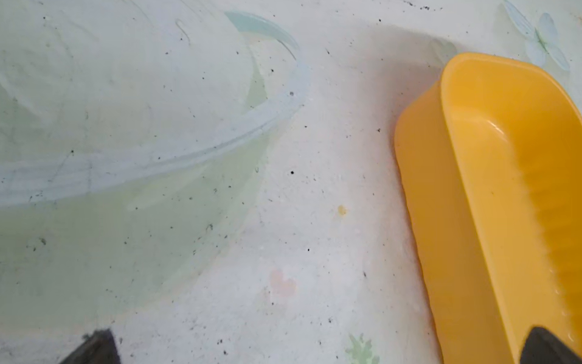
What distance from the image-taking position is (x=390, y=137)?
0.30 m

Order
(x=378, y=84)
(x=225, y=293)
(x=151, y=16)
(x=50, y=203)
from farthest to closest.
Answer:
(x=378, y=84)
(x=151, y=16)
(x=225, y=293)
(x=50, y=203)

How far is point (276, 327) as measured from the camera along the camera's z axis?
0.745 feet

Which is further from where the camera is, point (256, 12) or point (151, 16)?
point (256, 12)

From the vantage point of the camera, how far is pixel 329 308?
24.3cm

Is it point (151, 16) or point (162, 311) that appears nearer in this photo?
point (162, 311)

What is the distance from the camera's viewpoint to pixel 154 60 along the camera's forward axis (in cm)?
23.6

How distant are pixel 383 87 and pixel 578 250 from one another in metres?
0.20

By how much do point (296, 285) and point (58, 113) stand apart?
0.15 metres

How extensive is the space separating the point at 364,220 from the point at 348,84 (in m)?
0.10

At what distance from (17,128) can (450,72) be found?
0.776 ft

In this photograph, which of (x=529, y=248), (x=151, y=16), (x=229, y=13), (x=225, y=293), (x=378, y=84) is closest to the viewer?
(x=225, y=293)

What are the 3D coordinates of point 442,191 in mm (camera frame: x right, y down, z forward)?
(92, 5, 244)

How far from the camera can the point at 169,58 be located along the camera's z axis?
0.24 m

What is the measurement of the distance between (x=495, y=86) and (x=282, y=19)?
0.17 meters

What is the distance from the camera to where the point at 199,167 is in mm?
232

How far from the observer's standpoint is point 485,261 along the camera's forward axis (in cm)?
21.5

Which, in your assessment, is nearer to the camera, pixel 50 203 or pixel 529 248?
pixel 50 203

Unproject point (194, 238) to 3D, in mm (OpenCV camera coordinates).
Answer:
(-49, 26, 220)

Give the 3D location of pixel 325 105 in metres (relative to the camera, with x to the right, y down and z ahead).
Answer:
(0.025, -0.051, 0.282)

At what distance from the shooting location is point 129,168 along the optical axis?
0.21m

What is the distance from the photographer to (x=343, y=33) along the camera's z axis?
310 millimetres

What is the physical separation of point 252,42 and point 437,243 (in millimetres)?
170
